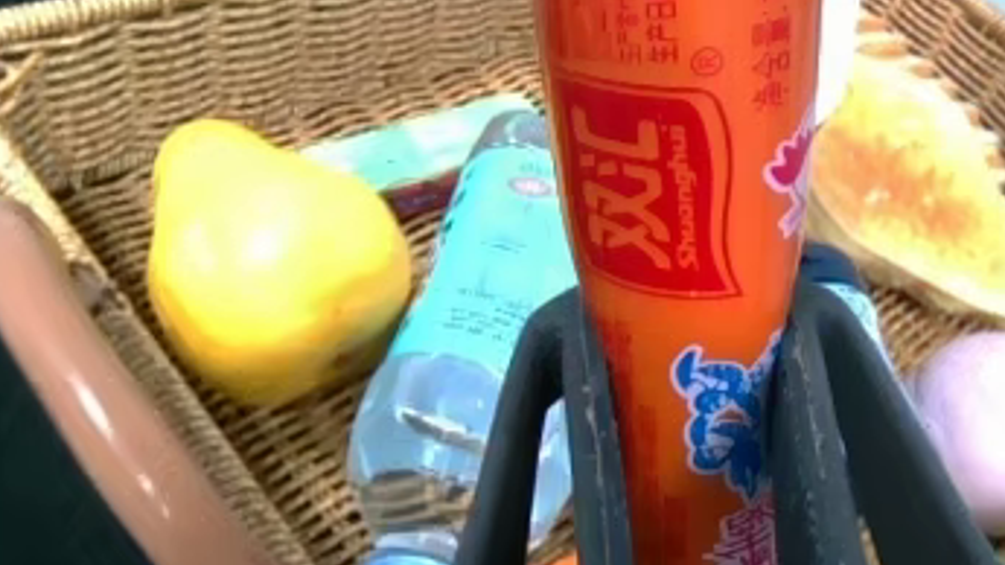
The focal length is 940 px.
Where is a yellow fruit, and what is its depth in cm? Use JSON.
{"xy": [272, 260], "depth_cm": 23.0}
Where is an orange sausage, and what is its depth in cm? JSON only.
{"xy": [665, 170], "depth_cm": 9.2}
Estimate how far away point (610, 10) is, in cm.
8.4
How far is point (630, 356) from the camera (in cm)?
10.6
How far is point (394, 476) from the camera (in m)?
0.228
